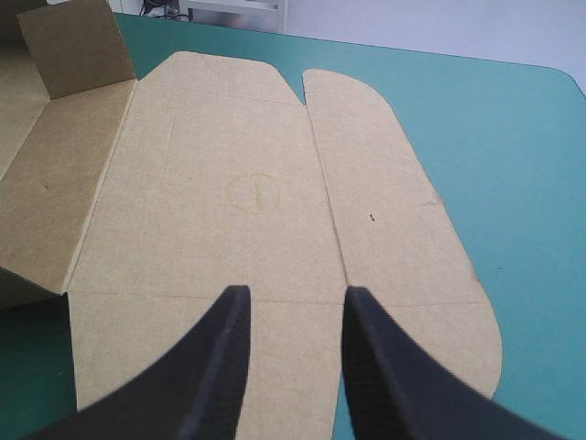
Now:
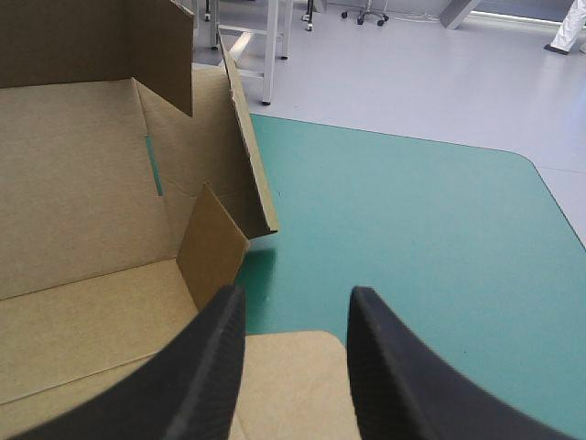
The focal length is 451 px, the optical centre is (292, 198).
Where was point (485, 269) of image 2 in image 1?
[519, 185]
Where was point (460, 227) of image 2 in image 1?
[491, 144]
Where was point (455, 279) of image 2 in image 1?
[486, 195]
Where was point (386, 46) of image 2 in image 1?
out of view
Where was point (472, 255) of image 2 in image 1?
[505, 171]
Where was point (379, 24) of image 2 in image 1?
out of view
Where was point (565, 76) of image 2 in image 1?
out of view
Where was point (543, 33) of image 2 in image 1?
out of view
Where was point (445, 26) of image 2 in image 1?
out of view
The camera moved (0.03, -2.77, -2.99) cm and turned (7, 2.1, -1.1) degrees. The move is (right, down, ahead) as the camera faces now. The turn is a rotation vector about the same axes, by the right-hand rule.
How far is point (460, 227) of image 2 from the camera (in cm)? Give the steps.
Same point in image 1: (491, 144)
Lens distortion: small
Without the rotation = (491, 144) rotated by (-7, -2.1, 1.1) degrees = (471, 203)
Shift in y = 203 - 227 = -24 px
Pixels from centre = 203 - 198 = 5 px
Depth = (focal length * move down - pixels from centre * move ahead) / shift = (451 * (-2.77) - 5 * (-2.99)) / (-24) = (-1249.27 - (-14.95)) / (-24) = -1234.32 / (-24) = 51.4 cm
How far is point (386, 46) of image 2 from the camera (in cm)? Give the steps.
Same point in image 1: out of view, so can't triangulate
Depth by eye: about 352.7 cm
